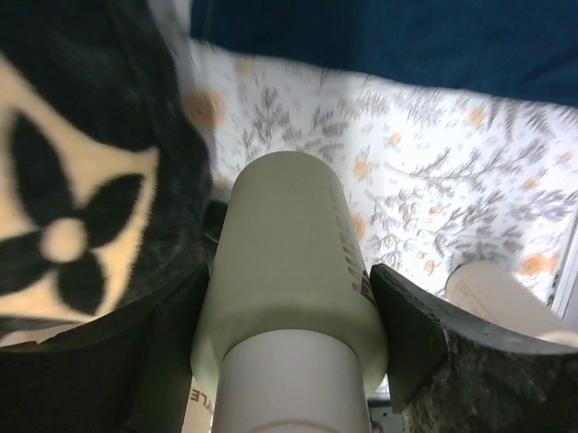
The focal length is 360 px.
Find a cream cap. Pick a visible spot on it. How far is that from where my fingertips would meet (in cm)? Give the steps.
Where the fingertips would meet: at (290, 264), depth ≈ 14.9 cm
Cream cap: at (289, 387), depth ≈ 9.0 cm
Forward = object depth − fingertip depth = 9.0 − 14.9 = -5.9 cm
Right of the fingertips ≈ 0.0 cm
Down from the fingertips ≈ 2.4 cm
Total distance = √(forward² + right² + down²) = √((-5.9)² + 0.0² + 2.4²) = 6.4 cm
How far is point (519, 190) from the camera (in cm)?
35.9
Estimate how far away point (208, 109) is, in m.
0.313
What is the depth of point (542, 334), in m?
0.283
